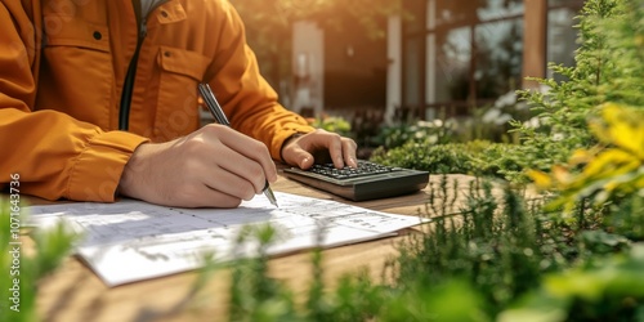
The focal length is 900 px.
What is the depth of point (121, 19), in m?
1.11
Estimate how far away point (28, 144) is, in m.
0.85
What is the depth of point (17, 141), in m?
0.85
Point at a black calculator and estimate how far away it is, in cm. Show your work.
Location: (361, 179)
Opposite edges: (284, 174), (426, 183)
Span in pixels = sqrt((426 - 284)**2 + (183 - 174)**2) = 142 px
True span ~ 14.3 cm
Distance from the camera = focal length * true span / span in pixels = 900 * 14.3 / 142 = 90.6 cm
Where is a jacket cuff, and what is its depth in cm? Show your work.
Location: (101, 166)
Opposite edges: (75, 198), (129, 133)
Span in pixels = sqrt((129 - 75)**2 + (198 - 133)**2) = 85 px
True span ~ 7.9 cm
Distance from the camera = focal length * true span / span in pixels = 900 * 7.9 / 85 = 83.6 cm
